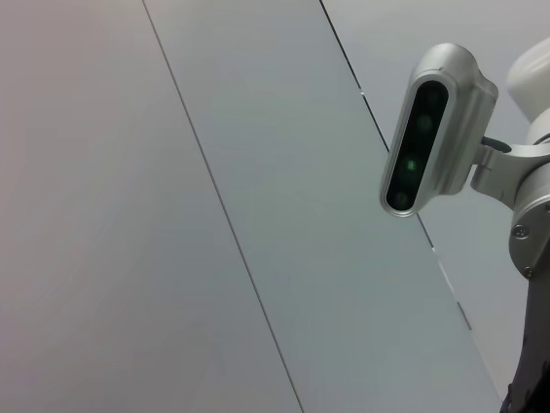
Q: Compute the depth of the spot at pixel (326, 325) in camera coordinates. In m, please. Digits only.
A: 0.665
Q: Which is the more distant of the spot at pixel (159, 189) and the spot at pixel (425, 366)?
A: spot at pixel (425, 366)
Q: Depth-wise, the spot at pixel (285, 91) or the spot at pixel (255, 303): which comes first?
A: spot at pixel (255, 303)
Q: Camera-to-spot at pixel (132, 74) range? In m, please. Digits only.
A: 0.598
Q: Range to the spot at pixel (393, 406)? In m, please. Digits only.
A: 0.695
